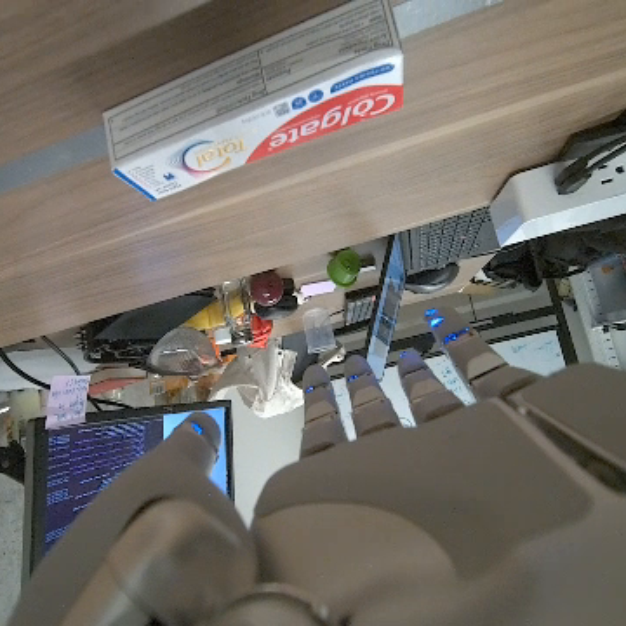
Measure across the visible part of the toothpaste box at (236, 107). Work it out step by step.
Real size: about 14.0 cm
Opposite edges: (109, 155), (399, 46)
Size in pixels = sqrt((399 - 109)^2 + (155 - 46)^2) = 310 px
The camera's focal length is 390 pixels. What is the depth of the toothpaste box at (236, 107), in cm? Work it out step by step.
Depth = focal length * real size / size in pixels = 390 * 14.0 / 310 = 17.6 cm
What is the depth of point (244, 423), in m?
2.200
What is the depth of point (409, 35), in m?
0.188
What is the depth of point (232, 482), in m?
1.150
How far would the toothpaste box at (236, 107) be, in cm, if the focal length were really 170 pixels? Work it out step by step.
Depth = focal length * real size / size in pixels = 170 * 14.0 / 310 = 7.7 cm
